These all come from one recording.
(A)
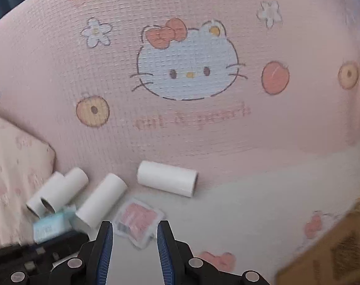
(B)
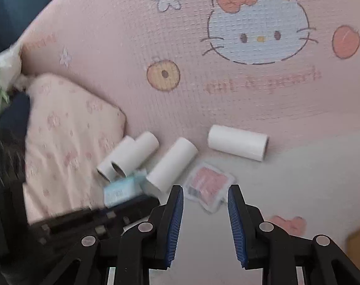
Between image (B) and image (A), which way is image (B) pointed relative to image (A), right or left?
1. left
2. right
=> 1. left
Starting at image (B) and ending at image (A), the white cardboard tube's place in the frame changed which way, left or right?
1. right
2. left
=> 2. left
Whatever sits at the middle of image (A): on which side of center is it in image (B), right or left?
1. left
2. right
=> 2. right
